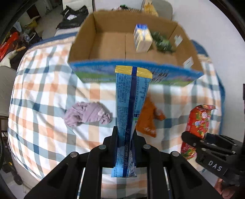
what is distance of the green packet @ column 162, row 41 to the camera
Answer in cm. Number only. 26.1
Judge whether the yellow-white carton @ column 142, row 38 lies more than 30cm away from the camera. No
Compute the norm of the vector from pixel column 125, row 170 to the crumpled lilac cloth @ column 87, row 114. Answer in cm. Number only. 15.7
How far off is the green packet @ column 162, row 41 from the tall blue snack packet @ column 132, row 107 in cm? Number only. 32.2
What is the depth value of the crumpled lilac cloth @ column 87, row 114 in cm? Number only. 21.4
